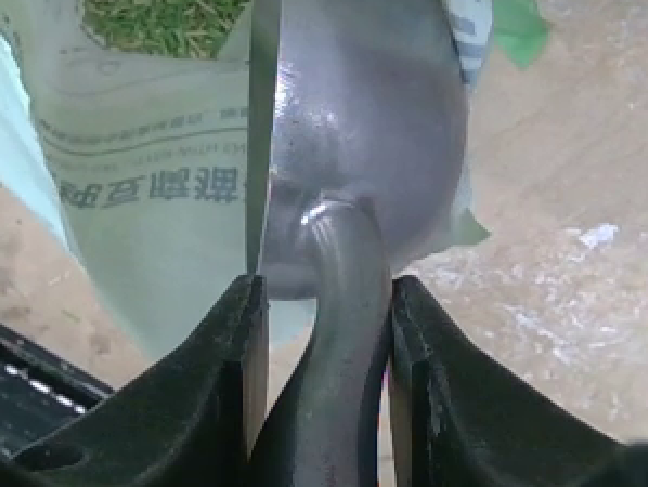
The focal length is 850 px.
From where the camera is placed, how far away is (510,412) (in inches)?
3.42

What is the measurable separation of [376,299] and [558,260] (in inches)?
10.32

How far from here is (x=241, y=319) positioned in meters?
0.120

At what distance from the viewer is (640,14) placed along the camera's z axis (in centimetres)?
33.1

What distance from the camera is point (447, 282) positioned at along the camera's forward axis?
39.7 centimetres

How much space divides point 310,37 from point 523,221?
0.243m

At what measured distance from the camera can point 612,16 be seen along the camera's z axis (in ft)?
1.099

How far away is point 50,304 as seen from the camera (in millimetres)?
474

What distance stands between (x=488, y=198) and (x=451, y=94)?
0.219 meters

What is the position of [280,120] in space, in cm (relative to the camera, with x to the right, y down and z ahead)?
(-0.8, -2.2, 14.8)

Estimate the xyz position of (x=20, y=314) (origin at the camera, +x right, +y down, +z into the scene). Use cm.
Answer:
(-17.1, 4.0, 48.4)

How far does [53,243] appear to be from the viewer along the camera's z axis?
18.12 inches

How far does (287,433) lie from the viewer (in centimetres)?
10.8

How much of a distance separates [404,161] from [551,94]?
21.9 centimetres

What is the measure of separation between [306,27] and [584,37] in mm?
223

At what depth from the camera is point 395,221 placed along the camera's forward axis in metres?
0.156

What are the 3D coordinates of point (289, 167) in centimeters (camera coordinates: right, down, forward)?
(-0.6, -1.3, 14.9)
